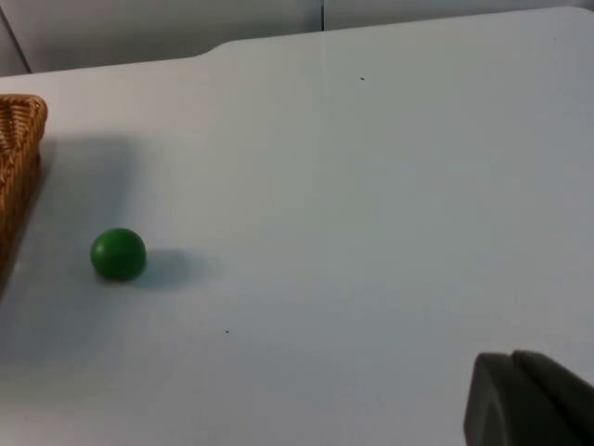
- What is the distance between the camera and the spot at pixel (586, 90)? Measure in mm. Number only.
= 621
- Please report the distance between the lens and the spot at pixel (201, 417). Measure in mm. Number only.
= 397
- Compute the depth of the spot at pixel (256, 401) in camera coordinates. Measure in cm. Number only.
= 40.2
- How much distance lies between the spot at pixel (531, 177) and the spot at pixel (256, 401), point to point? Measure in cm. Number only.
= 33.2
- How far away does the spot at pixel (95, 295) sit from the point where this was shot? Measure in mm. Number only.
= 475
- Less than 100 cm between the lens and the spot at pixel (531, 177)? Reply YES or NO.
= YES.
